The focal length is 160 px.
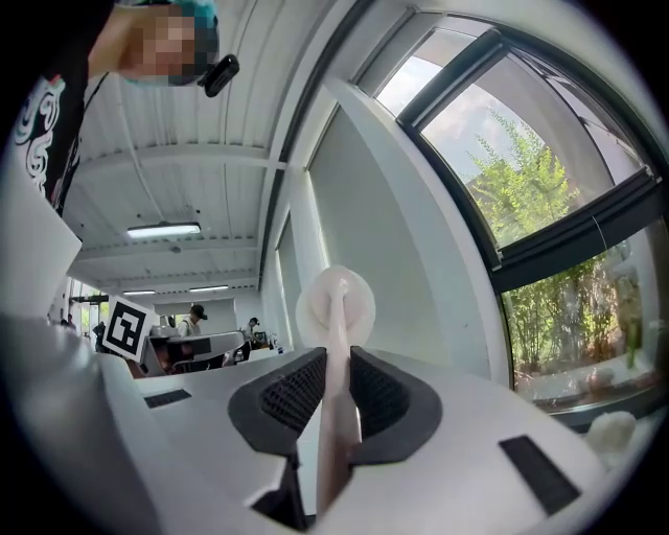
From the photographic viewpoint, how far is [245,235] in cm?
297.9

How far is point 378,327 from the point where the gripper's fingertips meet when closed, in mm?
777

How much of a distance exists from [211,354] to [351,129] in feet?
4.330

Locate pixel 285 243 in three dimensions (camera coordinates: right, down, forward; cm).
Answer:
(-81.1, -39.1, 248.5)

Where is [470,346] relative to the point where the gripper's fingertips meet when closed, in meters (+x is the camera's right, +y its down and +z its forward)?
(0.326, 0.133, 0.178)

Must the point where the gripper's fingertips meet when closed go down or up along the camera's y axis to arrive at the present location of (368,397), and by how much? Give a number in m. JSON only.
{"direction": "down", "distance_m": 0.025}

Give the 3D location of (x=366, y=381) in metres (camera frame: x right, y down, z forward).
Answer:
(0.018, 0.069, 0.083)

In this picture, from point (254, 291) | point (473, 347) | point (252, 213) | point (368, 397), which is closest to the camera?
point (368, 397)

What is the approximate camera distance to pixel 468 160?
1.345 ft

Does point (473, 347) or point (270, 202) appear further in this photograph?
point (270, 202)

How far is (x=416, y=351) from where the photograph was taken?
0.597 metres

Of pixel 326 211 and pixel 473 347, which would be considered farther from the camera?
pixel 326 211

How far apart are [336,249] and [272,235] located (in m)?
2.076

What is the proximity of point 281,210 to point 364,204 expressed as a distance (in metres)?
1.569

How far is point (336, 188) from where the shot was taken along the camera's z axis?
109.1cm

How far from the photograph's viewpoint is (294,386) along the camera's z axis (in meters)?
0.071

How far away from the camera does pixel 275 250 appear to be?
2954 mm

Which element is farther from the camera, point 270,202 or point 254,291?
point 254,291

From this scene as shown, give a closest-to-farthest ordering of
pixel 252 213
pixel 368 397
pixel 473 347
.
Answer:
pixel 368 397 → pixel 473 347 → pixel 252 213

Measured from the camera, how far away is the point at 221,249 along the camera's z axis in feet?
9.363

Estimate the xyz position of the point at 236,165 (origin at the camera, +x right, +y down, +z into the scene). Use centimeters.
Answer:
(-125.9, -130.4, 161.1)

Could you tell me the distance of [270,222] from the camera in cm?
262.1

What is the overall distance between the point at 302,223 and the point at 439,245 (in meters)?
1.210

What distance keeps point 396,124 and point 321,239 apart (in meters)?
0.994

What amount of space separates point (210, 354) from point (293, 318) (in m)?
2.449

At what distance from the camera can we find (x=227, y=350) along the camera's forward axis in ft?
0.582

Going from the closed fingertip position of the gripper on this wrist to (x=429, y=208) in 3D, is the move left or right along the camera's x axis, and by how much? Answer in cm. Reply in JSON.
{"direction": "right", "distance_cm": 23.2}
